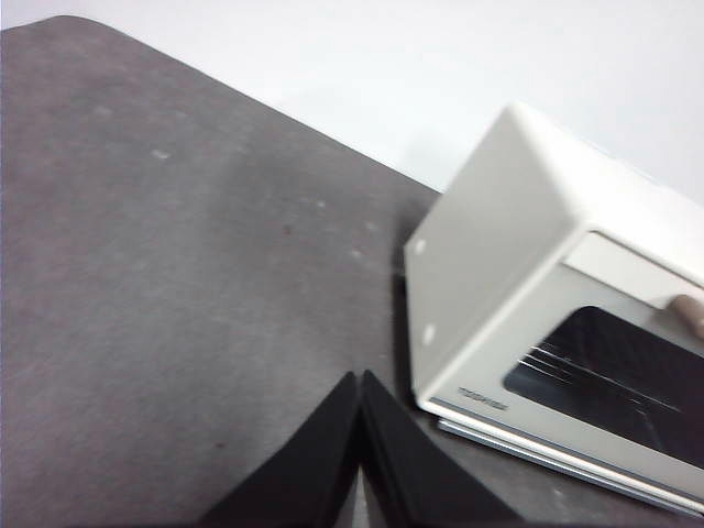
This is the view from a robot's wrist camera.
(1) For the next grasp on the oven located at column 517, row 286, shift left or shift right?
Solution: Right
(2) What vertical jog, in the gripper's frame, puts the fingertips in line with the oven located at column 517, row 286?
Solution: 0.046 m down
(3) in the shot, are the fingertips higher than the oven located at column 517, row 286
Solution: Nope
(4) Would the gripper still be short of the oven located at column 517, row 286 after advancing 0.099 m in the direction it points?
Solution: Yep
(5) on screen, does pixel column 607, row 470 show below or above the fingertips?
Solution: Below
